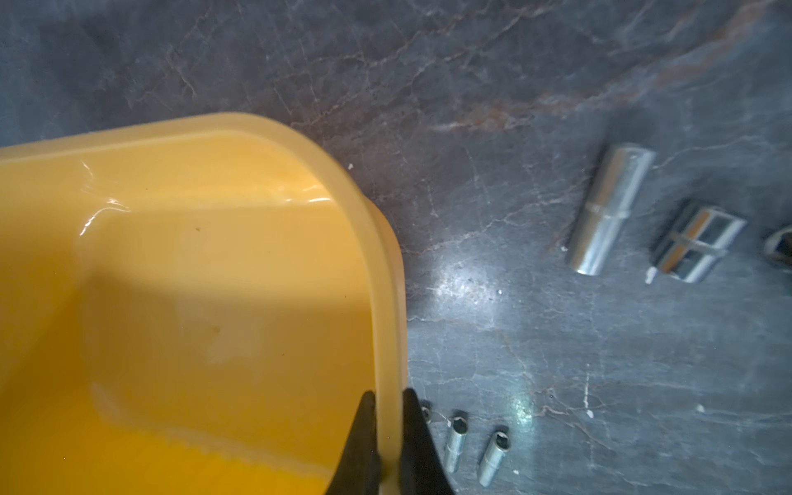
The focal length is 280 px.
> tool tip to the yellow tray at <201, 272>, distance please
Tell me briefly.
It's 13.3 cm.
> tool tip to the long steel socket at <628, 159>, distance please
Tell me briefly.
It's 11.5 cm.
